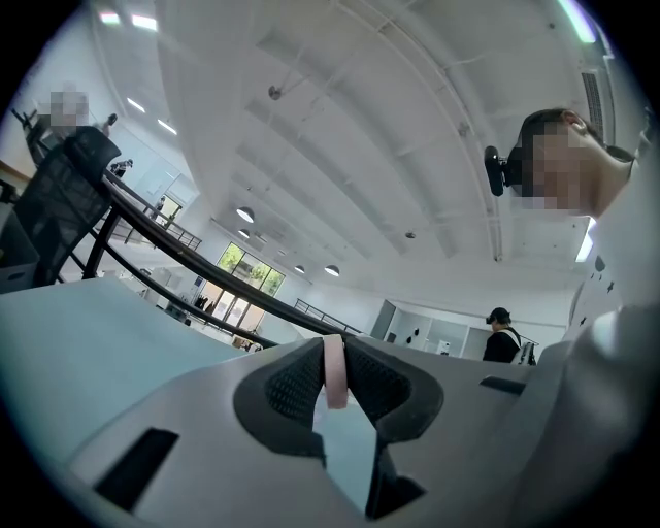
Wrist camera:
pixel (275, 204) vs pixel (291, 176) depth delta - 1.19 m.
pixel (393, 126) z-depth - 1.73 m.
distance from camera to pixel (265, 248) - 6.24 m.
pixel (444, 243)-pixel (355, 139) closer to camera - Pixel (355, 139).
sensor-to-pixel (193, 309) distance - 0.57 m.
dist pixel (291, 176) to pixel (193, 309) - 4.19 m.
